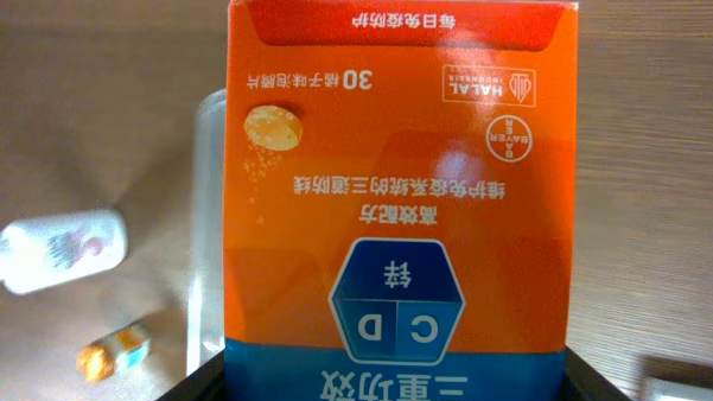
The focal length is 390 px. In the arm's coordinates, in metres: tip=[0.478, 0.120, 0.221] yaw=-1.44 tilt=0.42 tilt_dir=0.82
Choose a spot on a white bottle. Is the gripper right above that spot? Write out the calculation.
White bottle: at (59, 248)
Going straight down, the gripper lands at: (375, 353)
Offset right in the picture ≈ -0.347 m
Offset up in the picture ≈ -0.026 m, after correcting for the viewing angle (in raw pixels, the point is above the landing spot)
Picture right, in the arm's axes = (cos(yaw), sin(yaw)) = (cos(-1.44), sin(-1.44)) = (0.130, -0.991)
Picture up, in the arm's axes = (-sin(yaw), cos(yaw)) = (0.991, 0.130)
Move = offset right × picture right + offset up × picture up = -0.347 × (0.130, -0.991) + (-0.026) × (0.991, 0.130) = (-0.071, 0.340) m
Target = tip + move = (0.478, 0.120) + (-0.071, 0.340) = (0.407, 0.460) m
Distance to move = √((-0.071)² + 0.340²) = 0.347 m
Lined up (within 0.02 m)? 0.347 ≥ 0.02, so no
